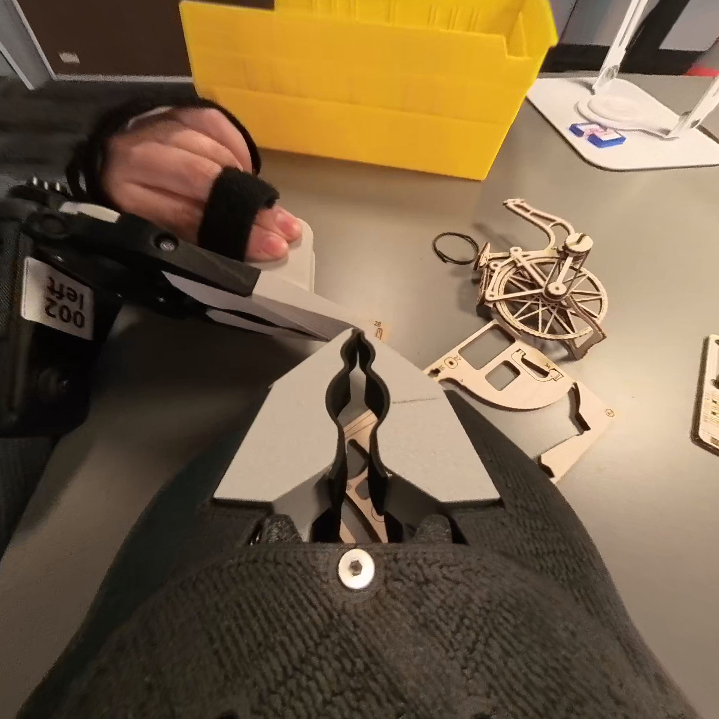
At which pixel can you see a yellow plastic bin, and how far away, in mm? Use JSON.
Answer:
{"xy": [361, 89], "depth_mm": 252}

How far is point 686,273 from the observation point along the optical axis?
24.2 centimetres

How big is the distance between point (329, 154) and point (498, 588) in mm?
362

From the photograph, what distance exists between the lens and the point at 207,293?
0.142 meters

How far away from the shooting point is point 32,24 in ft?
5.628

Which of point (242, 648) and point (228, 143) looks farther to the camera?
point (228, 143)

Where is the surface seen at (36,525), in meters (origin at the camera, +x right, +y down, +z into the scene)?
(-0.155, 0.080, 0.145)

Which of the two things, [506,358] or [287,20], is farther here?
[287,20]

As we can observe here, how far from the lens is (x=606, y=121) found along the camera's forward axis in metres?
0.354

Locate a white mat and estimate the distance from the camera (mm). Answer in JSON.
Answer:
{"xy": [642, 97], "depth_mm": 402}

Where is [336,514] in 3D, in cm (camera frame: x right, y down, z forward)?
(-1.1, 7.7, 14.9)

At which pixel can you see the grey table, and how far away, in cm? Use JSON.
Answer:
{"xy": [389, 202], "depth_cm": 28.0}

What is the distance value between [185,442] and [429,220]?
25.3 centimetres

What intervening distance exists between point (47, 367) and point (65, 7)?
2870 millimetres

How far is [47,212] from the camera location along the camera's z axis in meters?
0.125

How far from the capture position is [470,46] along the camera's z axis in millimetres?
215

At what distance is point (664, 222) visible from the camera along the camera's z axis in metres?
0.274

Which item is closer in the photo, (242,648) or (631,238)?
(242,648)

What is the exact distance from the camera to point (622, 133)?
348mm

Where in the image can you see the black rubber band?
(454, 249)

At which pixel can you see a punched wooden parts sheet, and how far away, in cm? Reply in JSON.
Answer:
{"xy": [501, 393], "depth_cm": 18.2}

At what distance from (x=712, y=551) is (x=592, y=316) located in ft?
0.431

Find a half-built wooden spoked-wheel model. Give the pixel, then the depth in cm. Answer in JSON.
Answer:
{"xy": [540, 288], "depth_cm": 20.6}
